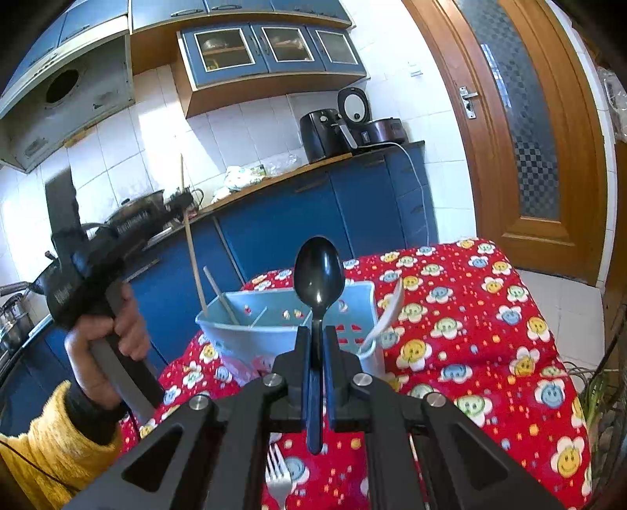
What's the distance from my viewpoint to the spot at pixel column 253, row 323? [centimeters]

28.1

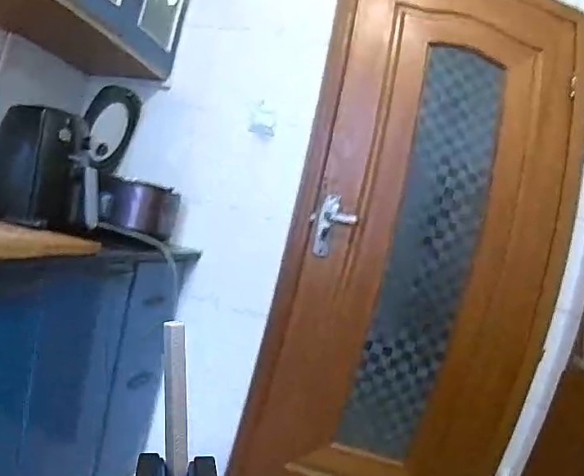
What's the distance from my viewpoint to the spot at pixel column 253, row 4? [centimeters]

156.9

